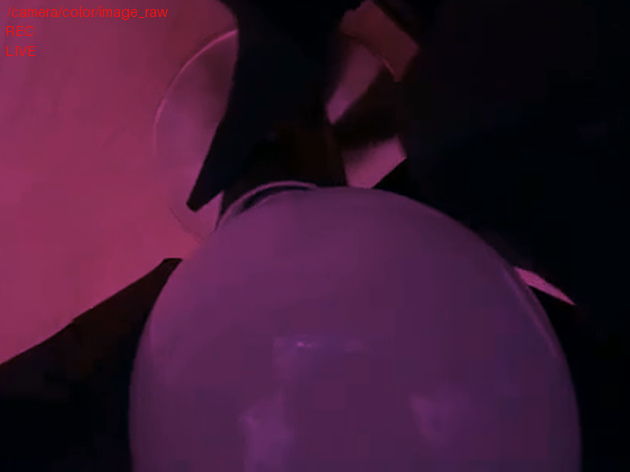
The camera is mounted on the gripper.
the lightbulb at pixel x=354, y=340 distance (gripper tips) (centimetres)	4.4
